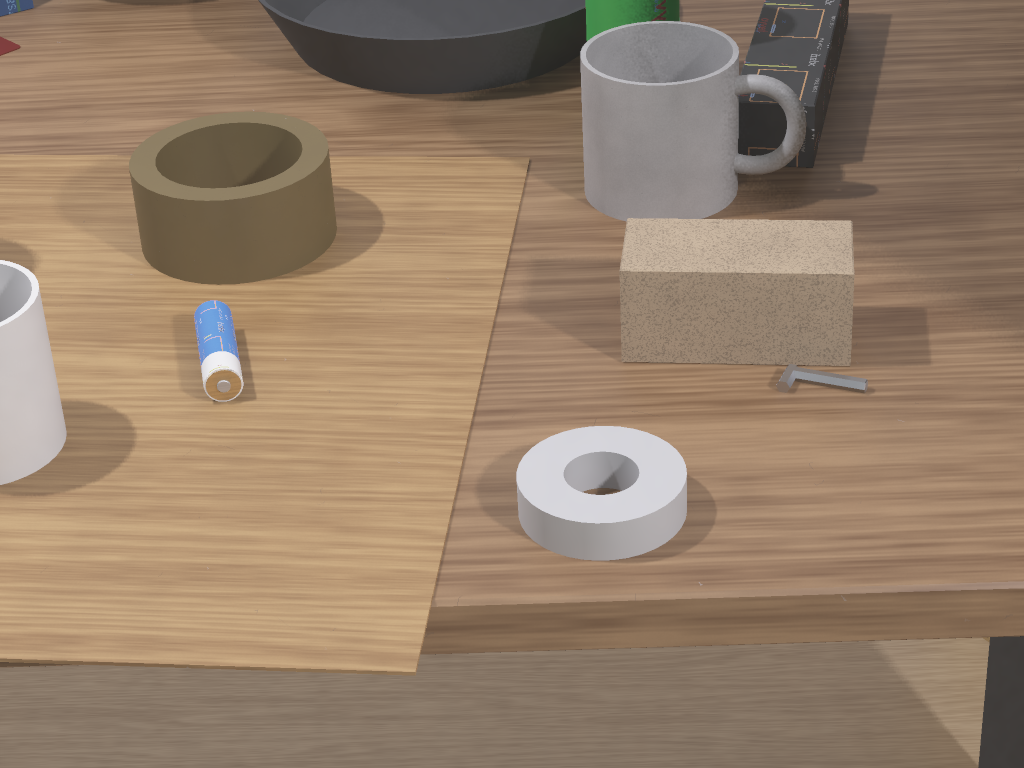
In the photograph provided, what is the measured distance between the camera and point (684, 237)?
3.326 ft

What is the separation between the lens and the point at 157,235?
1.098 meters

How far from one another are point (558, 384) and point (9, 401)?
249 mm

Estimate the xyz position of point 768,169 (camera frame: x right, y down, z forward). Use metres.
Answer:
(0.135, -0.113, 1.136)

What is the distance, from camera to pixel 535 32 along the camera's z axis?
1.256m

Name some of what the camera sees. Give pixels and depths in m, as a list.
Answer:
- mug (671, 123): 1.101 m

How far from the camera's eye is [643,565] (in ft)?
2.903

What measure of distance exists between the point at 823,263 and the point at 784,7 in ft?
1.087

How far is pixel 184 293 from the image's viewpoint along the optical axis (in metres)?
1.091

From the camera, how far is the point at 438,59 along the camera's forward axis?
125.5 cm

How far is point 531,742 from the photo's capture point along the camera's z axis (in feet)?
6.872

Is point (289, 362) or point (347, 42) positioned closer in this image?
point (289, 362)

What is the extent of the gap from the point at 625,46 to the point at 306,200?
199mm

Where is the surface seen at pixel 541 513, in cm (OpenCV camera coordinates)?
(1.2, 5.3, 88.9)

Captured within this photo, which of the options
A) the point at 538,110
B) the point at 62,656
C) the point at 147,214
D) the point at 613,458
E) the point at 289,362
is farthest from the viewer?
the point at 538,110

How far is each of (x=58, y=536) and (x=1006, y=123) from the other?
0.595 meters

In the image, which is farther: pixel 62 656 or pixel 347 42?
pixel 347 42

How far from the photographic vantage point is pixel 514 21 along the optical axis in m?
1.360
